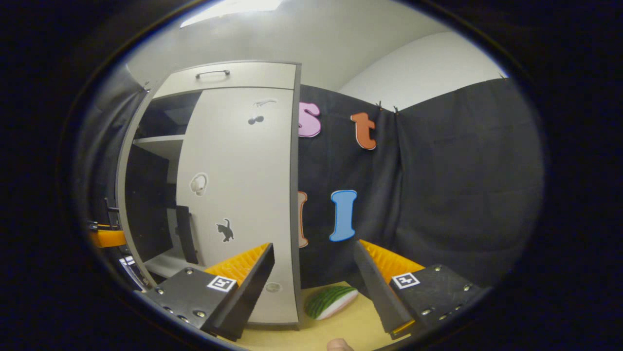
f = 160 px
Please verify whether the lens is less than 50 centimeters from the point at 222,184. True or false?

True

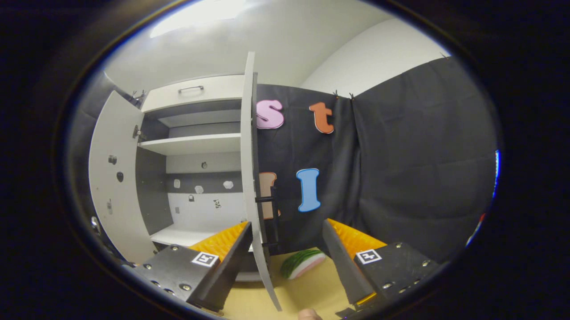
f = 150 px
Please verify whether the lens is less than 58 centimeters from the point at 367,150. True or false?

False

